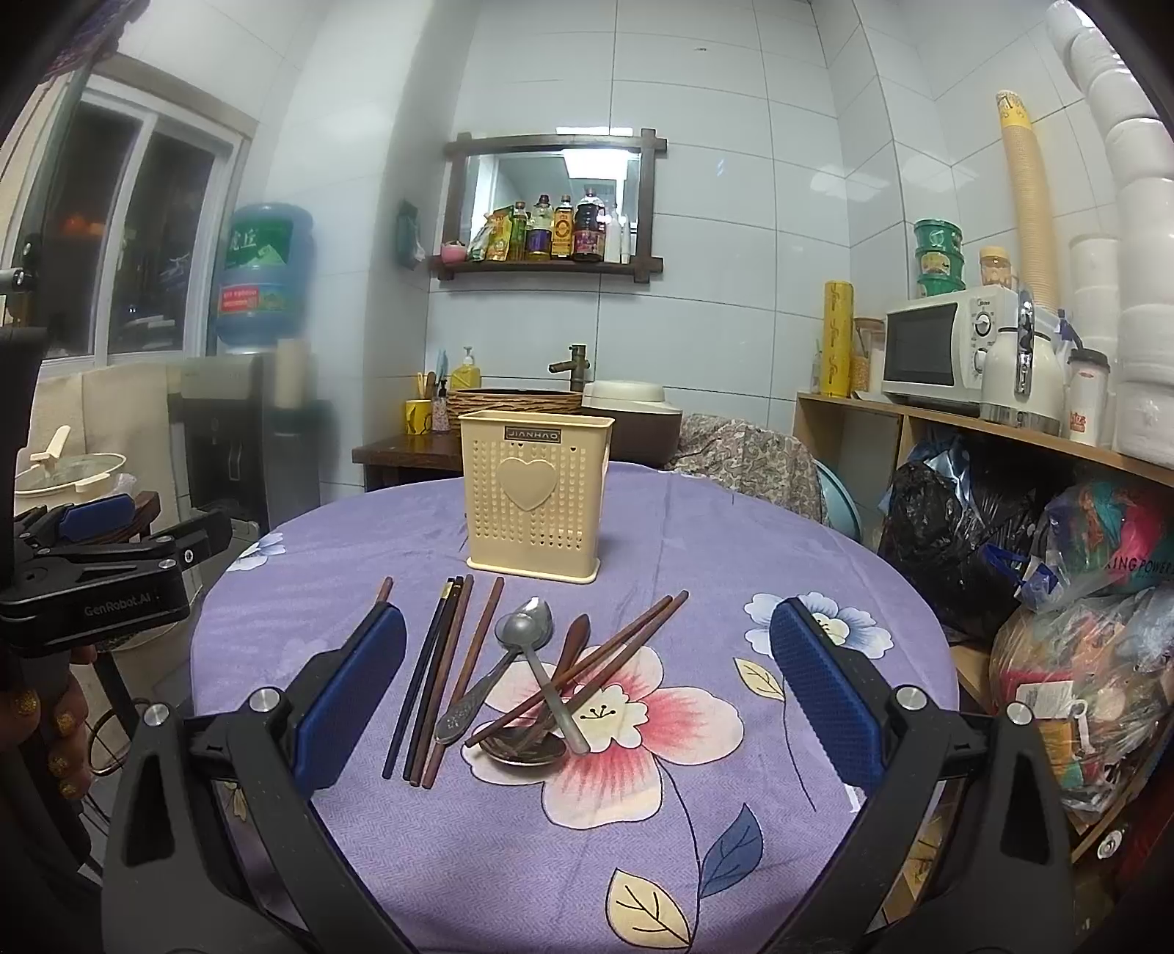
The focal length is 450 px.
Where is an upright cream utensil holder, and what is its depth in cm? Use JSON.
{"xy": [534, 496], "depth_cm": 41.6}
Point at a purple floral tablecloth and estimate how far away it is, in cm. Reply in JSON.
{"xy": [661, 529], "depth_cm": 58.1}
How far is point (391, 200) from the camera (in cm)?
103.5
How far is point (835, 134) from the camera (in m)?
1.17
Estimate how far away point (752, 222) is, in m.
1.29
